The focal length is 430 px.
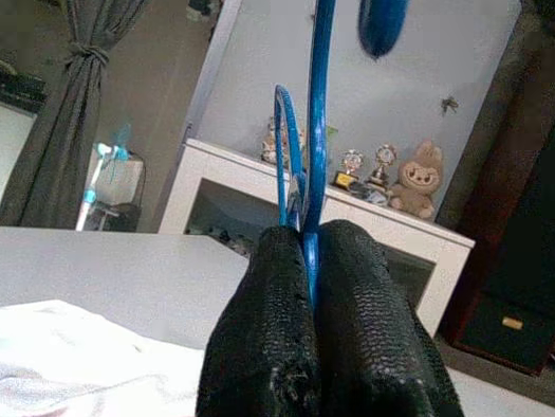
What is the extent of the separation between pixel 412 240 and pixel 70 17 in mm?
1225

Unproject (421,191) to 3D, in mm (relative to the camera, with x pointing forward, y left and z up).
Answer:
(1342, -450, 54)

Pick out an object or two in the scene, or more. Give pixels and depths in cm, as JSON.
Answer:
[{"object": "blue rod", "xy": [319, 106], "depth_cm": 8.4}]

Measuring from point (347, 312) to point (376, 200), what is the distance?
105.3 cm

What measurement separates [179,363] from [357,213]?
773 mm

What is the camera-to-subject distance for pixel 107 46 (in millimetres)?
1337

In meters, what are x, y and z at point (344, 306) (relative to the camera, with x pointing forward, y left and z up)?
(0.067, -0.010, -0.015)

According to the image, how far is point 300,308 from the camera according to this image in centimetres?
6.5

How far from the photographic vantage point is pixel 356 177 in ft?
4.467

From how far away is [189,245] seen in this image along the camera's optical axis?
2.759 ft

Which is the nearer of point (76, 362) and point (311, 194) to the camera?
point (311, 194)

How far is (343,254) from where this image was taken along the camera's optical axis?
3.15 inches

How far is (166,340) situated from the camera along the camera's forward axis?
45.7 cm

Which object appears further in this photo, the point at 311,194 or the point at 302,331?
the point at 311,194

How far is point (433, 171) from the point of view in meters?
1.327

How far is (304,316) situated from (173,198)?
106.2cm

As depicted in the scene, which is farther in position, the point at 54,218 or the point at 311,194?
the point at 54,218

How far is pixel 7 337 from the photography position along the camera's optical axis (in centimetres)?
26.7
